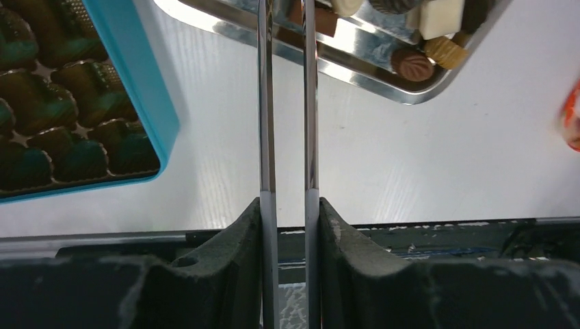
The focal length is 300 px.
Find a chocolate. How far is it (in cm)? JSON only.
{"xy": [412, 64], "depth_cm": 24.0}
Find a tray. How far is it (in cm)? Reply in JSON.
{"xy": [371, 33], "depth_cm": 23.6}
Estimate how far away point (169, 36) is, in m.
0.221
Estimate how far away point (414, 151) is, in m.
0.319
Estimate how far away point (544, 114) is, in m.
0.307
